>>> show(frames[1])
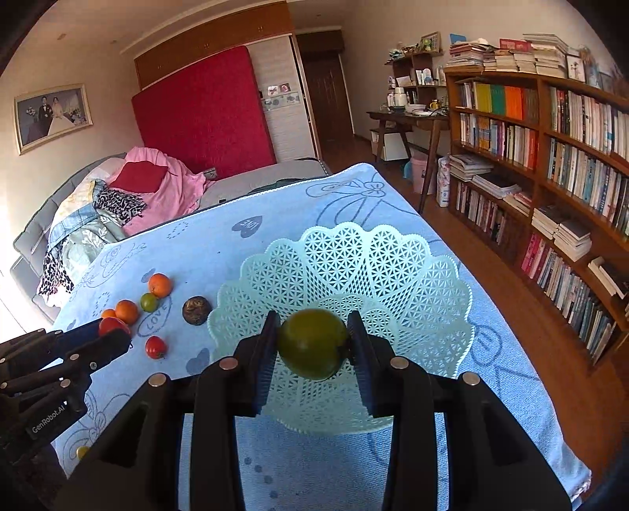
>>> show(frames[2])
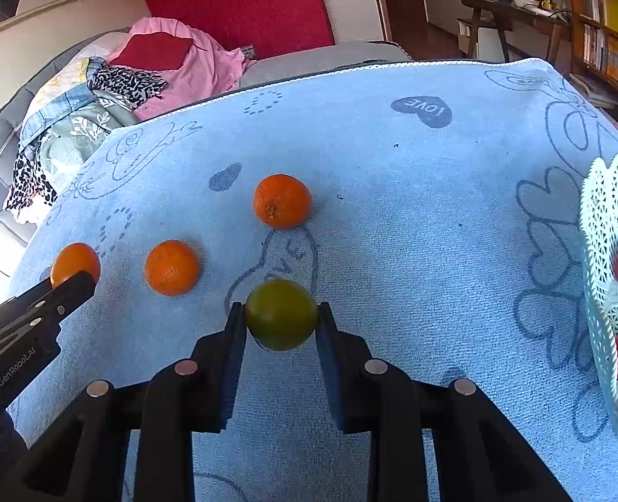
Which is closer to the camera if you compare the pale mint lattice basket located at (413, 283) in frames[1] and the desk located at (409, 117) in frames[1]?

The pale mint lattice basket.

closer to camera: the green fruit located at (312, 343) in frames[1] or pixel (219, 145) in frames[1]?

The green fruit located at (312, 343) in frames[1].

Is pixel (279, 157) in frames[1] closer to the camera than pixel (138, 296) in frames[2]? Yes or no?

No.

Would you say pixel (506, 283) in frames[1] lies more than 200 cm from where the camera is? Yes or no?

No.

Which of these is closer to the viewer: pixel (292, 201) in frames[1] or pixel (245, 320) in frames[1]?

Pixel (245, 320) in frames[1].

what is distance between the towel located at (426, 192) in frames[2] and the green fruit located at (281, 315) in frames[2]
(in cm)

Around 15 cm.

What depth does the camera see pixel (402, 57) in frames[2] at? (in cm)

Around 138 cm.

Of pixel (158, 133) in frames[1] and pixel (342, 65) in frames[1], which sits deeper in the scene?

Pixel (342, 65) in frames[1].

